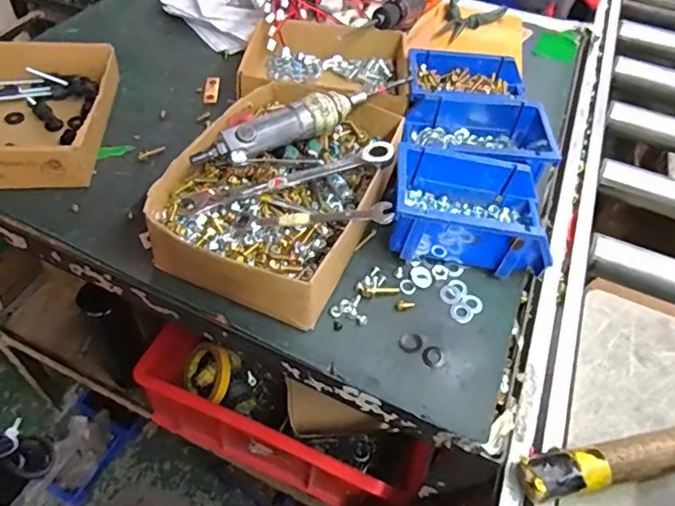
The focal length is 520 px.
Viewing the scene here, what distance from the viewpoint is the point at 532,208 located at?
0.548 meters

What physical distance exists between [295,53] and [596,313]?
1.644 ft

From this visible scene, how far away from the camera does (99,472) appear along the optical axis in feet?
3.484

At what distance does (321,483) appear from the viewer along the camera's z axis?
2.483ft

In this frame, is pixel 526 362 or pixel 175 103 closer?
pixel 526 362

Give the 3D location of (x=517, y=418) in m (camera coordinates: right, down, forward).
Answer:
(0.151, 0.137, 0.460)

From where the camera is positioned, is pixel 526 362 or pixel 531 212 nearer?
pixel 526 362

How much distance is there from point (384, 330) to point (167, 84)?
467 mm

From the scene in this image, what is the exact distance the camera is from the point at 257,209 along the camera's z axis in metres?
0.504

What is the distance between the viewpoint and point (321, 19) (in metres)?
0.745

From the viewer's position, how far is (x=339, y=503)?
763 millimetres

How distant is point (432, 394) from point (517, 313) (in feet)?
0.398

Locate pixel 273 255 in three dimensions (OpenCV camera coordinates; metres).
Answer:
(-0.061, 0.001, 0.486)

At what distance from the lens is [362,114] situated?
1.948ft

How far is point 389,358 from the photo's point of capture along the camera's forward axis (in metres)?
0.467

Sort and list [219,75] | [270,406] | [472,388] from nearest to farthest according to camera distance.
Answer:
[472,388] → [219,75] → [270,406]

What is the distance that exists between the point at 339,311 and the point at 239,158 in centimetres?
17.4

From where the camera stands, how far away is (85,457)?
97.0 cm

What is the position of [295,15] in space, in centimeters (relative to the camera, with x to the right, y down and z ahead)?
(-6.0, -34.4, 71.8)

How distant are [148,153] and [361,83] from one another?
30.0 centimetres

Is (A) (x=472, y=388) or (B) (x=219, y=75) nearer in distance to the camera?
(A) (x=472, y=388)

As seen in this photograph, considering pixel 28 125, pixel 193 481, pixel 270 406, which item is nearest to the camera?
pixel 28 125

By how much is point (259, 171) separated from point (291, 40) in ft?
0.929
